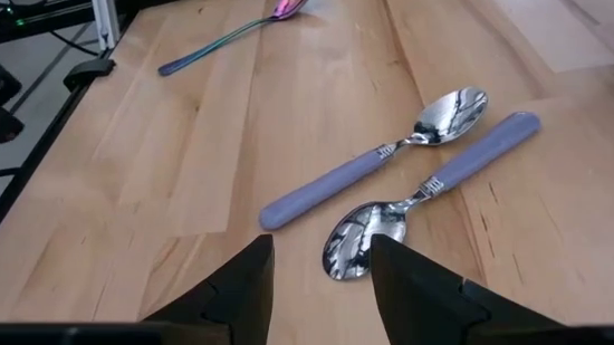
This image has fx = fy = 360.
Query: Of the surface at (x=78, y=229) and the surface at (x=425, y=213), which lies nearer to the camera? Use a full sentence.
Result: Looking at the surface at (x=78, y=229) and the surface at (x=425, y=213), the camera sits closer to the surface at (x=425, y=213).
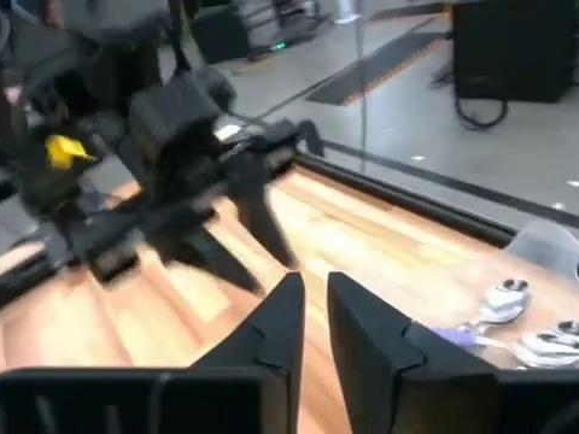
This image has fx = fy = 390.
Query: Of the surface at (x=503, y=186) and the surface at (x=480, y=250), which lies nearer to the camera? Use a full sentence.
Result: Looking at the surface at (x=503, y=186) and the surface at (x=480, y=250), the camera sits closer to the surface at (x=480, y=250).
